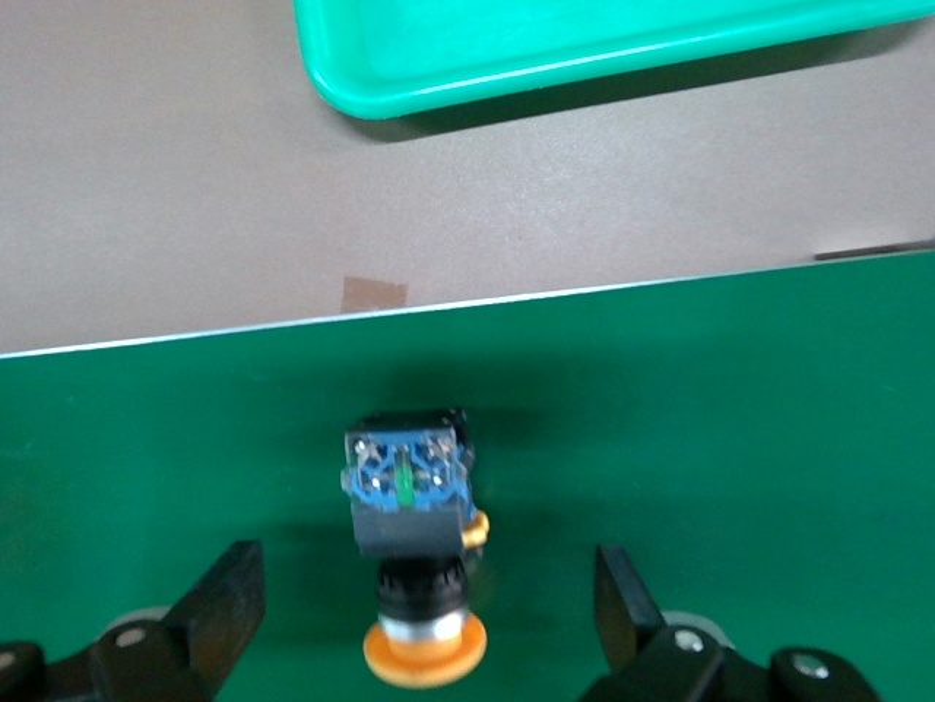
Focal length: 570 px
<question>The green tray located at (382,57), relative to the gripper: left side or right side?</question>
<answer>left</answer>
<question>Given the gripper's current pointing direction, how far ahead of the fingertips is the green tray located at (382,57)? (in mm)</question>
<answer>97 millimetres</answer>
<question>From the end effector's own viewpoint, up or down to point at the green tray located at (382,57)?</question>
<answer>up</answer>
